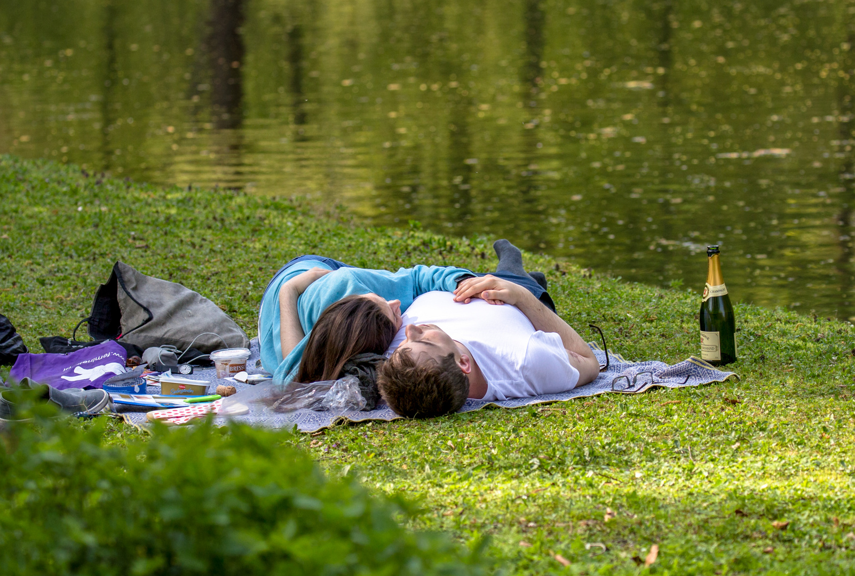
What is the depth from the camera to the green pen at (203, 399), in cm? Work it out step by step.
Edge pixels: (184, 401), (221, 396)
Actual size across the view ≈ 21.9 cm
Apparent size = √((221 − 184)² + (401 − 396)²) = 37 px
Focal length ≈ 1720 px
Depth = focal length × actual size ÷ apparent size = 1720 × 21.9 ÷ 37 = 1018.1 cm
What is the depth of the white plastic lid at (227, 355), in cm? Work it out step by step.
Edge pixels: (209, 354), (250, 354)
Actual size across the view ≈ 26.3 cm
Apparent size = 250 − 209 = 41 px
Depth = focal length × actual size ÷ apparent size = 1720 × 26.3 ÷ 41 = 1103.3 cm
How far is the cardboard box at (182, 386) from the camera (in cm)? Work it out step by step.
Edge pixels: (160, 385), (208, 387)
Actual size across the view ≈ 28.9 cm
Apparent size = √((208 − 160)² + (387 − 385)²) = 48 px
Depth = focal length × actual size ÷ apparent size = 1720 × 28.9 ÷ 48 = 1035.6 cm
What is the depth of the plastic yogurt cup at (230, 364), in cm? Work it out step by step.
Edge pixels: (210, 354), (250, 354)
Actual size across the view ≈ 26.1 cm
Apparent size = 250 − 210 = 40 px
Depth = focal length × actual size ÷ apparent size = 1720 × 26.1 ÷ 40 = 1122.3 cm
